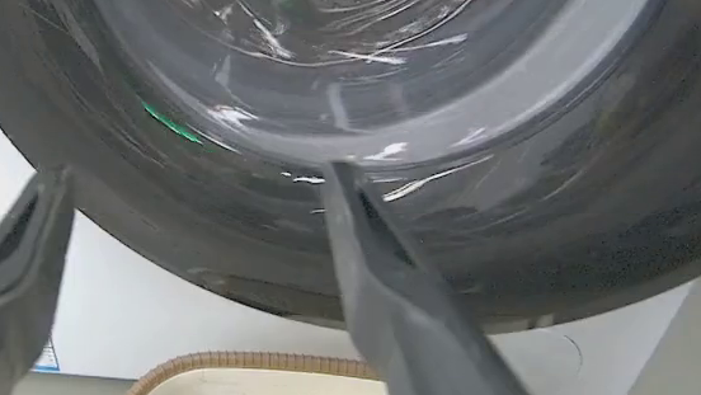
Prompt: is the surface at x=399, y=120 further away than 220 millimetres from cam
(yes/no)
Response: yes

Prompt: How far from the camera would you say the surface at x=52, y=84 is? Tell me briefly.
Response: Around 359 millimetres.

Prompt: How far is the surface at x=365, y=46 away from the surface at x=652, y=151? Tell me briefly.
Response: Estimated: 182 millimetres.

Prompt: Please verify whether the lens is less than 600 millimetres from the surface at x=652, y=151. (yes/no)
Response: yes

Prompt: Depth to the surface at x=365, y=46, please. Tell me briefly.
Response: Roughly 434 millimetres.

